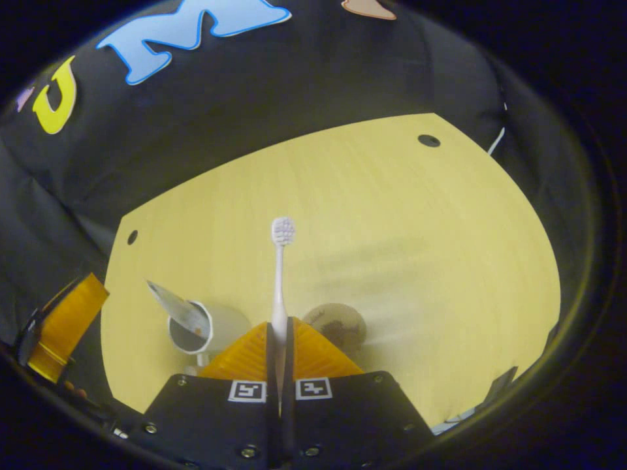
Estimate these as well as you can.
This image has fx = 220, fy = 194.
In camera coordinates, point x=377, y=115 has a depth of 49.8 centimeters.
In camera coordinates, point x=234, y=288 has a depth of 33.0 centimeters.
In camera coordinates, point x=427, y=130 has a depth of 44.8 centimeters.
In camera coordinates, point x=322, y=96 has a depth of 41.6 centimeters.
